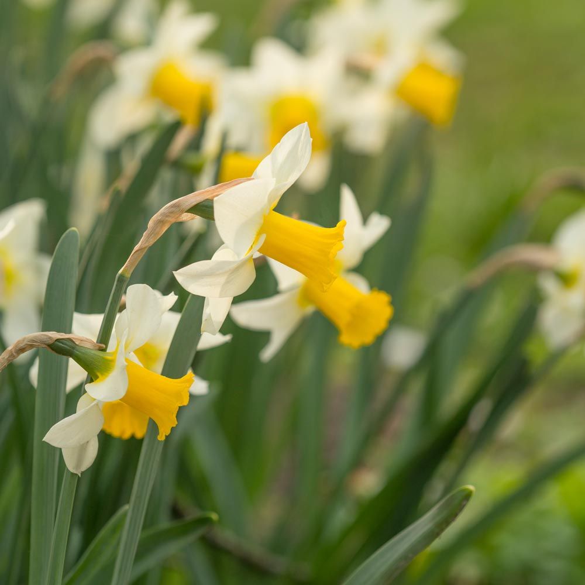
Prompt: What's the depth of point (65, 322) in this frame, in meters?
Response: 0.448 m

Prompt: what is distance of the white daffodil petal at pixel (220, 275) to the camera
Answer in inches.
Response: 16.7 in

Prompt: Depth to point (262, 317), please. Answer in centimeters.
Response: 55.1 cm

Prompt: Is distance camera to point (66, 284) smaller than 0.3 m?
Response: no

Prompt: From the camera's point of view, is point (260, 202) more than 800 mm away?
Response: no

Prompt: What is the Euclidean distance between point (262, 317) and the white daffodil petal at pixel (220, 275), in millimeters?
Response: 129 mm

